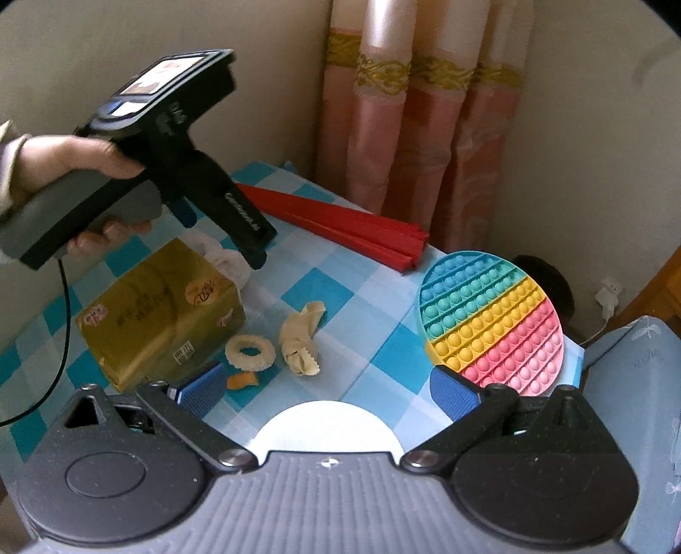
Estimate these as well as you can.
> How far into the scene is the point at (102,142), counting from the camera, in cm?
Close to 13 cm.
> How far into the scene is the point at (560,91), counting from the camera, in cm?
Close to 53 cm.
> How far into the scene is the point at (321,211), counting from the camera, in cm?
Close to 37 cm.
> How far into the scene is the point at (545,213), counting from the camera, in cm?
Close to 78 cm.
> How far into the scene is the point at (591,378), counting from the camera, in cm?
Close to 66 cm.
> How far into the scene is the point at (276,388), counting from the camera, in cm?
Close to 25 cm.
